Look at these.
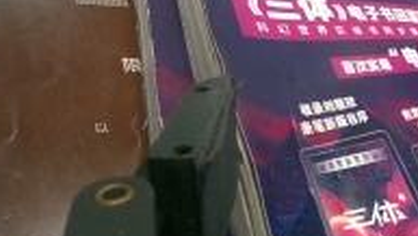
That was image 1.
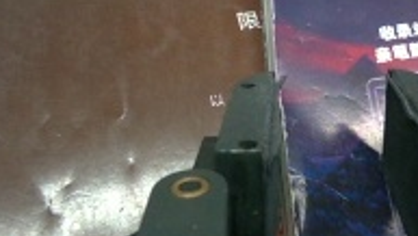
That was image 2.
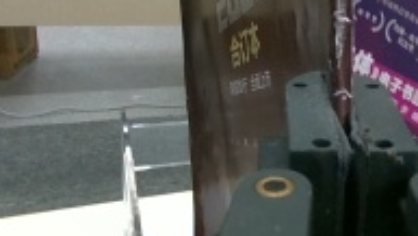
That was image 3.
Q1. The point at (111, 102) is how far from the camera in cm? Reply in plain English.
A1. Estimated at 181.8 cm.

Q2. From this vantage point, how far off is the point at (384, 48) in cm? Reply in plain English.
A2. 27.8 cm from the camera.

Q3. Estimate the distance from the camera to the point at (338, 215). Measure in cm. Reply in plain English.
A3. 8.1 cm or so.

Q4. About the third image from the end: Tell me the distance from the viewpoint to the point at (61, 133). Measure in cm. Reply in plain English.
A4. Its depth is about 13.7 cm.

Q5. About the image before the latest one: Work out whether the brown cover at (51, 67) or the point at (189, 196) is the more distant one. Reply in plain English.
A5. The more distant is the brown cover at (51, 67).

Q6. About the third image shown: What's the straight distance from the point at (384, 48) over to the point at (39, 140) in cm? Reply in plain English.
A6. That's roughly 148.3 cm.

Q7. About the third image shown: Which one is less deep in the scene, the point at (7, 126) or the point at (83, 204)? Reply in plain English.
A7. The point at (83, 204), I think.

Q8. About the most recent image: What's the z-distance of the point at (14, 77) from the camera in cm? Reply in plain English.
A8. That's 191.5 cm.

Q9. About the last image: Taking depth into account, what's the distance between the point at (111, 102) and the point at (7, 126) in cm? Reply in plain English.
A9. ~34.0 cm

